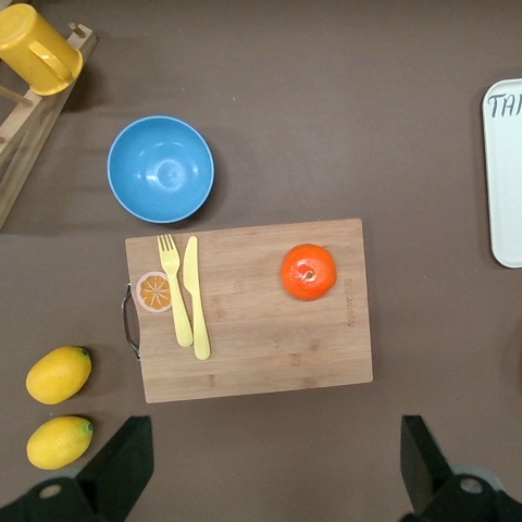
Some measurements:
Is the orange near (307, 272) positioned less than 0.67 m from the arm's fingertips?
yep
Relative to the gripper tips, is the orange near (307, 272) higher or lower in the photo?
higher
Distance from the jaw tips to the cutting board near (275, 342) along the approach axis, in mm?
431 mm
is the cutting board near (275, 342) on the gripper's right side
nope
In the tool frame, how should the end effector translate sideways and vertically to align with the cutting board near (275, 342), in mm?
32 mm to the left / 85 mm down
